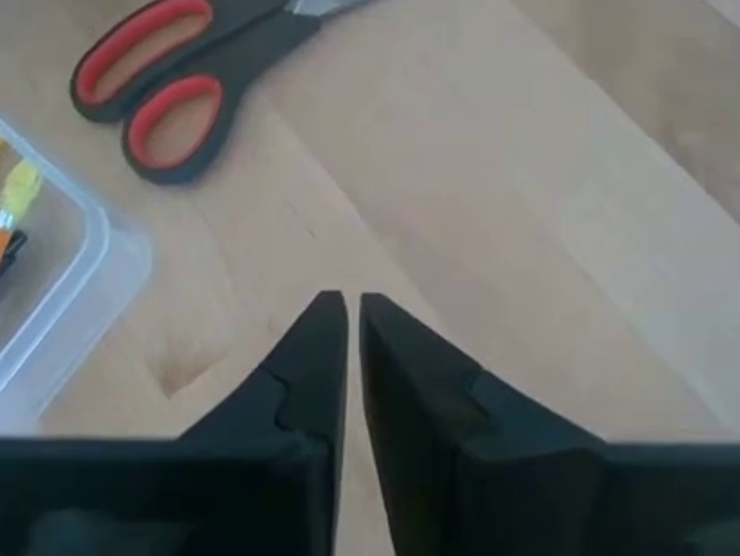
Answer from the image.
Query: Looking down the gripper's axis, how far ahead of the tips is the red-and-black scissors?
[a] 7.9 centimeters
[b] 14.1 centimeters
Result: b
Query: How should I move — left/right, up/down — so the gripper aims at the red-and-black scissors?
[a] right by 2.6 centimeters and up by 5.3 centimeters
[b] left by 2.6 centimeters and up by 5.3 centimeters
[c] right by 2.6 centimeters and down by 5.3 centimeters
[d] left by 2.6 centimeters and down by 5.3 centimeters
Result: b
